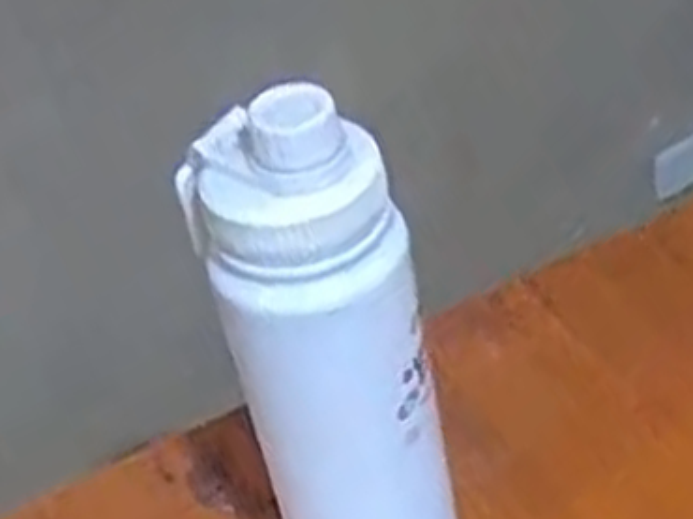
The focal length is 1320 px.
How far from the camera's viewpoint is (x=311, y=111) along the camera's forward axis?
0.487 m

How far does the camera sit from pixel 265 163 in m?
0.494

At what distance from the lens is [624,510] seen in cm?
66.1

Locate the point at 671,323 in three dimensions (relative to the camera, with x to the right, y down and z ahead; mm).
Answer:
(193, 38, 769)

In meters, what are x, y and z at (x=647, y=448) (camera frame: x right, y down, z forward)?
(0.161, 0.101, 0.694)

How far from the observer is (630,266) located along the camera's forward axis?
0.813 meters

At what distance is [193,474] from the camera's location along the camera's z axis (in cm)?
72.5

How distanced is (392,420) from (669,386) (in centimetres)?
25.0

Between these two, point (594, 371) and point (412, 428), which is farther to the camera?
point (594, 371)

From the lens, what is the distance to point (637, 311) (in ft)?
2.564

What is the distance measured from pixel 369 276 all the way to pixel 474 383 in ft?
0.854

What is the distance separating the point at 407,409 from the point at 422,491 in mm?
53

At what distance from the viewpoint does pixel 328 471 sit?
56.5 centimetres

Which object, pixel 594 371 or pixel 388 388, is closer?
pixel 388 388

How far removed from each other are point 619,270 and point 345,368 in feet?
1.119

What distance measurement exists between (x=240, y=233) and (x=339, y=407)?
0.088m

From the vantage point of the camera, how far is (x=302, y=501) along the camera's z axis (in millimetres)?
579

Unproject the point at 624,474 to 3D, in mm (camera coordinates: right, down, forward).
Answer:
(145, 113, 677)

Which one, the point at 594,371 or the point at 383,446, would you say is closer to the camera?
the point at 383,446

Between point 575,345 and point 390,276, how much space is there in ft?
0.940

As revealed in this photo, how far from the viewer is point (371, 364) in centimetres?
52.1
